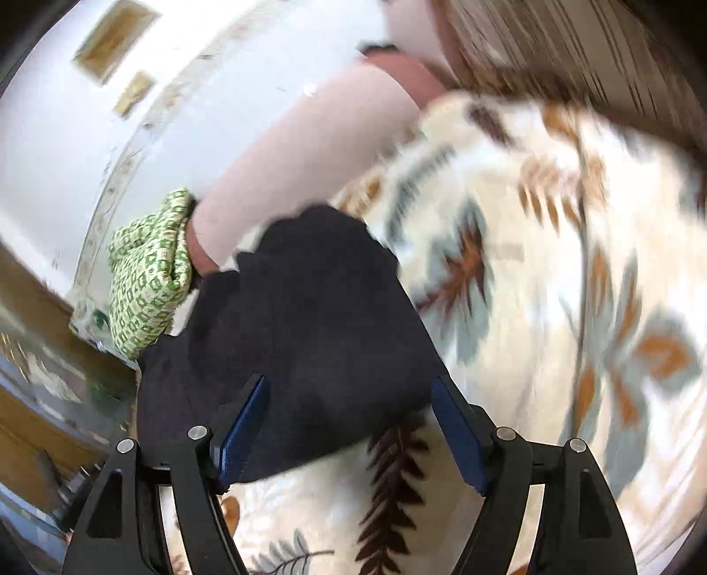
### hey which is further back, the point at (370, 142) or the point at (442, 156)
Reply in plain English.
It would be the point at (370, 142).

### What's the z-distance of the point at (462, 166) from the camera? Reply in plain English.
28.7 centimeters or so.

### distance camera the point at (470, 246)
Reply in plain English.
21.8 centimeters.

